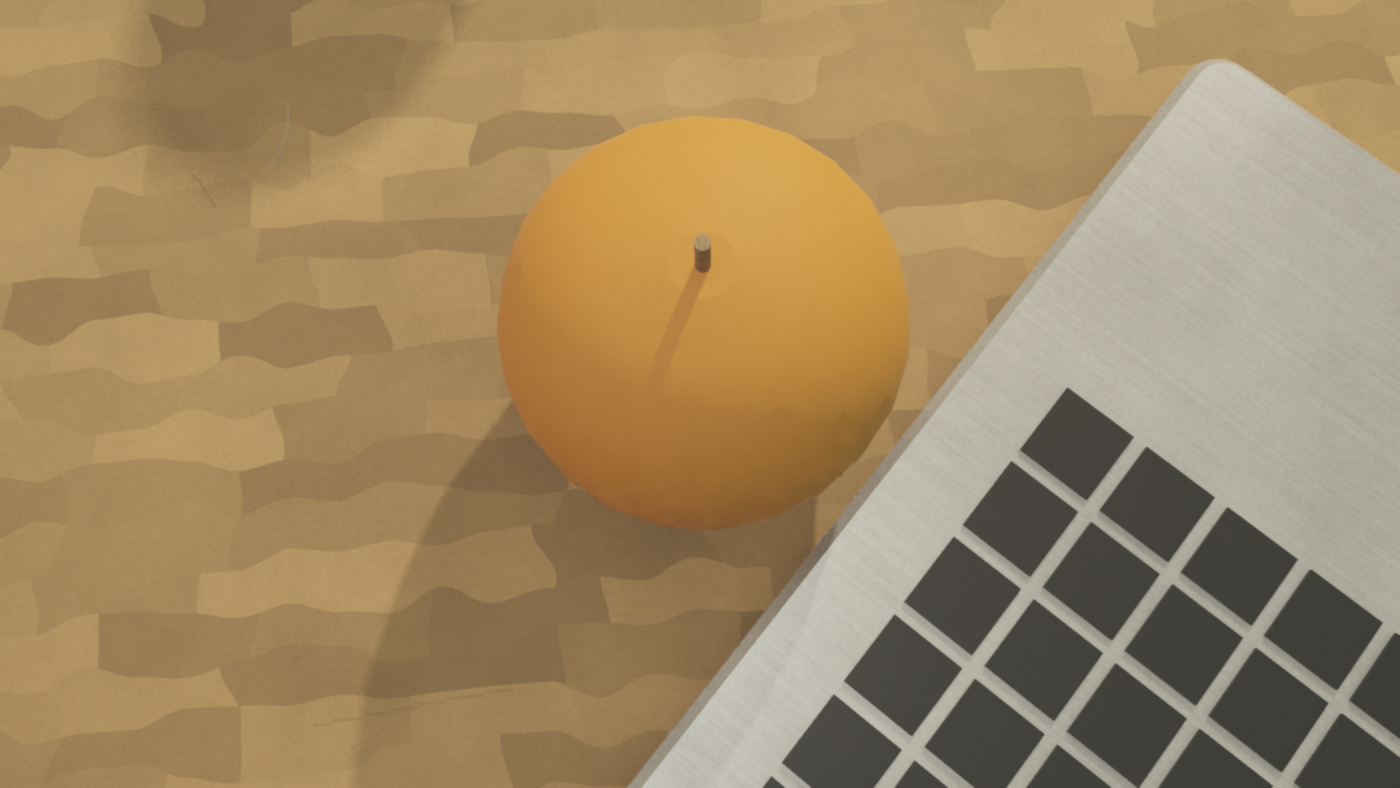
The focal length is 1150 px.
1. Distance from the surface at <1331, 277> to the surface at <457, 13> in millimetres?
196
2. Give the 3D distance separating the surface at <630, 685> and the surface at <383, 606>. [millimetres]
53
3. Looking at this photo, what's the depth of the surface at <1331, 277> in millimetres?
234
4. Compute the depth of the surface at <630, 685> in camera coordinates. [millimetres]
230
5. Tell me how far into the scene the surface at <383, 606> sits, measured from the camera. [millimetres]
233
